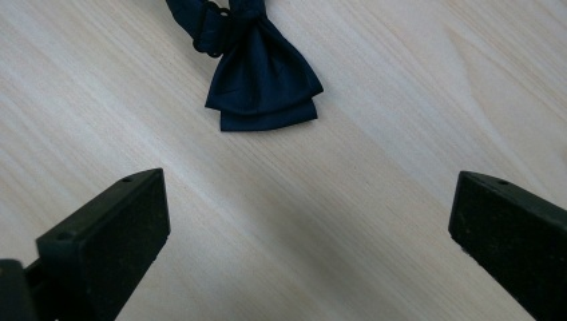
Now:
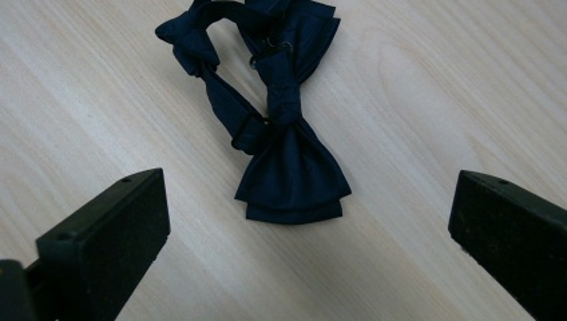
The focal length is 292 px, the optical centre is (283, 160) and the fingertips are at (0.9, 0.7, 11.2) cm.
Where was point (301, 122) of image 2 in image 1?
[264, 20]
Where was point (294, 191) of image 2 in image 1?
[265, 94]
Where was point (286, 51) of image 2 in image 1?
out of view
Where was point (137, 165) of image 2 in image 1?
[107, 88]
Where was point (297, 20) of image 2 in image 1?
out of view
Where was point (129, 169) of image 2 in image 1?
[100, 93]
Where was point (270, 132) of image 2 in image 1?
[233, 28]
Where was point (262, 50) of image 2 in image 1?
out of view
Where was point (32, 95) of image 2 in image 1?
out of view
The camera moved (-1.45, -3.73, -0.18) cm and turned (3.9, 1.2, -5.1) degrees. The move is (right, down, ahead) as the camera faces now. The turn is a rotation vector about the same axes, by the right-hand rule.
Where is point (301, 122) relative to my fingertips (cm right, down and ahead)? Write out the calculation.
Match in image 1: (264, 20)
Lens distortion: small
Corrected for the turn = (264, 20) rotated by (-3.9, -1.2, 5.1) degrees = (270, 42)
Disparity in y = 42 - 122 = -80 px
Pixels from centre = 42 - 160 = -118 px
Depth = (focal length × move down - pixels from centre × move ahead) / disparity = (292 × (-3.73) - (-118) × (-0.18)) / (-80) = (-1089.16 - 21.24) / (-80) = -1110.4 / (-80) = 13.9 cm
Right of the camera = (x - centre x) × depth / focal length = (301 - 283) × 13.9 / 292 = 0.9 cm
Down from the camera = (y - centre y) × depth / focal length = (122 - 160) × 13.9 / 292 = -1.8 cm
Offset = (right, down, depth) - fingertips = (0.9, -1.8, 13.9) - (0.9, 0.7, 11.2) = (0.0, -2.5, 2.7) cm
Would the fingertips close on that exact spot? no
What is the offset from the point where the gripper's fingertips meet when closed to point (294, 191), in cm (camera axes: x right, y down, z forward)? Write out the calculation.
Match in image 1: (265, 94)
Lens distortion: small
Corrected for the turn = (265, 94) rotated by (-3.9, -1.2, 5.1) degrees = (264, 113)
Disparity in y = 113 - 191 = -78 px
Pixels from centre = 113 - 160 = -47 px
Depth = (focal length × move down - pixels from centre × move ahead) / disparity = (292 × (-3.73) - (-47) × (-0.18)) / (-78) = (-1089.16 - 8.46) / (-78) = -1097.62 / (-78) = 14.1 cm
Right of the camera = (x - centre x) × depth / focal length = (294 - 283) × 14.1 / 292 = 0.5 cm
Down from the camera = (y - centre y) × depth / focal length = (191 - 160) × 14.1 / 292 = 1.5 cm
Offset = (right, down, depth) - fingertips = (0.5, 1.5, 14.1) - (0.9, 0.7, 11.2) = (-0.4, 0.8, 2.9) cm
Would the fingertips close on that exact spot? no
